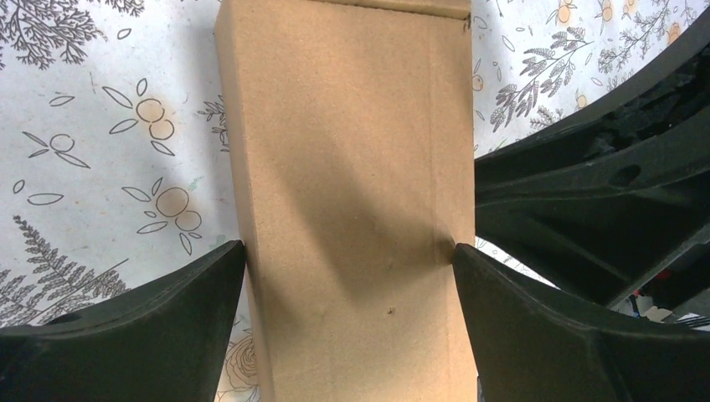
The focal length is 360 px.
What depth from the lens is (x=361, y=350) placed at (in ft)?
0.451

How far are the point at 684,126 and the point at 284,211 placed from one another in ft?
0.410

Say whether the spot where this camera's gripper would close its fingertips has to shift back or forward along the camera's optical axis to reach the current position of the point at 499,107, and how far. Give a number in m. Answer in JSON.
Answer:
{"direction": "forward", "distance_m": 0.070}

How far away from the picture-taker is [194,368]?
101 mm

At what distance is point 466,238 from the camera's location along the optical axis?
0.153 meters

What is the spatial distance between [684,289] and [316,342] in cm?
14.1

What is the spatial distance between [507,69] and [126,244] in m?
0.223

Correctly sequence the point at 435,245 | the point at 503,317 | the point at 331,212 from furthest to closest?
the point at 435,245 > the point at 331,212 > the point at 503,317

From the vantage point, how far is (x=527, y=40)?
22.3 centimetres

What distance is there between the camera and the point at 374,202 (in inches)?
5.21

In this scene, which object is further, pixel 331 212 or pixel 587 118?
pixel 587 118

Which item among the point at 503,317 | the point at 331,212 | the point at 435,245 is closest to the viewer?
the point at 503,317

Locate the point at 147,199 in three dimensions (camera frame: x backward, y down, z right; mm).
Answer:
(-143, -2, -83)

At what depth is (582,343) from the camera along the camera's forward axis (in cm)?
6.6

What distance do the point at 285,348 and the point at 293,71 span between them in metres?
0.093

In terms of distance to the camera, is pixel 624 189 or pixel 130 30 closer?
pixel 624 189

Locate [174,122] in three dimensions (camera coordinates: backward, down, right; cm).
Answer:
(-14.4, -3.3, -7.3)

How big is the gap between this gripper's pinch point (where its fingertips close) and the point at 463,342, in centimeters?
6.5

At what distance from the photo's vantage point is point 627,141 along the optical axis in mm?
145

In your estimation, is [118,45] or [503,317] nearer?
[503,317]

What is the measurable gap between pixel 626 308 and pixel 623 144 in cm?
23.2

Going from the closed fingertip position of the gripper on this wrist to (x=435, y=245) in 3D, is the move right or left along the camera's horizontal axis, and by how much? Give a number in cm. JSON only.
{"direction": "right", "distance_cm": 3.4}

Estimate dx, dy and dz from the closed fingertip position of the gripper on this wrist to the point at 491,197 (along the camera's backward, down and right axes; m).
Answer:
(-0.005, -0.022, 0.060)

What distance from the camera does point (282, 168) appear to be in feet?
0.384

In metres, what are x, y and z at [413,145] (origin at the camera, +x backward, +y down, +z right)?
(-0.136, -0.022, 0.021)

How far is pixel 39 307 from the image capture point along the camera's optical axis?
0.430 ft
